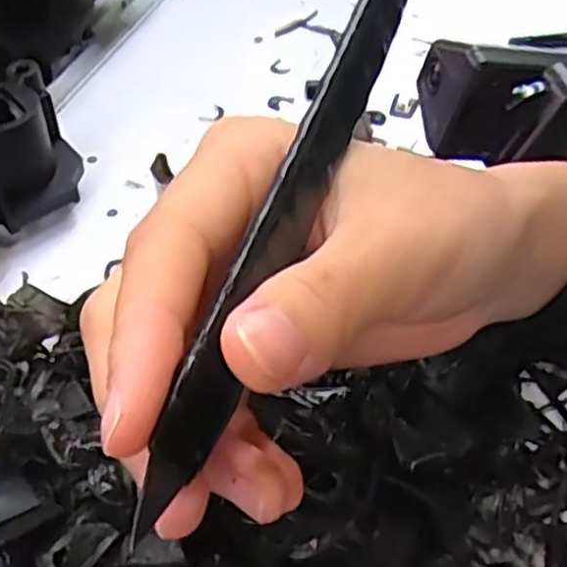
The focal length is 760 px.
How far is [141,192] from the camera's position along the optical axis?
34.0 cm

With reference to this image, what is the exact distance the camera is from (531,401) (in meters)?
0.26

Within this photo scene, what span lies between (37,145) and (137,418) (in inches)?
8.93

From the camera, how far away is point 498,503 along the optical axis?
226 mm

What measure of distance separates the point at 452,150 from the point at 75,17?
22.9 centimetres

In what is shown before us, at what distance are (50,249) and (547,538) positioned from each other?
21.9 cm

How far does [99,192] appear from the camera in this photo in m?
0.34

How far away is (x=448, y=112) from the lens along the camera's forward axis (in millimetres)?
238

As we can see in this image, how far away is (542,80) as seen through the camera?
0.736ft

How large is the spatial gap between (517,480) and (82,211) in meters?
0.21

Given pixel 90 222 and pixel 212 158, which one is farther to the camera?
pixel 90 222

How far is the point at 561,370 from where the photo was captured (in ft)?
0.87

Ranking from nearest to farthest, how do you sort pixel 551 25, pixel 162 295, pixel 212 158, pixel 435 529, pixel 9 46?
pixel 162 295, pixel 212 158, pixel 435 529, pixel 9 46, pixel 551 25

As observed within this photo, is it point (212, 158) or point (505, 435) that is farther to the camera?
point (505, 435)

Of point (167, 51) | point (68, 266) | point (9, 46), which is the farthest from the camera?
point (167, 51)

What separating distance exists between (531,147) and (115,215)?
0.18 meters

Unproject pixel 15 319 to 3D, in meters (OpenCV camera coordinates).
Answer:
(-0.093, 0.013, 0.260)

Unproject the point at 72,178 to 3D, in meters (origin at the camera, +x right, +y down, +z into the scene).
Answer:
(-0.091, -0.045, 0.328)

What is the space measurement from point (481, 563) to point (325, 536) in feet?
0.17

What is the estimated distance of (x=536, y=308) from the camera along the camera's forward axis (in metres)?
0.22

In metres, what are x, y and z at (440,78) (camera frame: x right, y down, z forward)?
(0.048, -0.063, 0.242)

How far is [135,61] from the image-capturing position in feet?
1.39

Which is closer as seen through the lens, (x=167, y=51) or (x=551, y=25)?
(x=167, y=51)
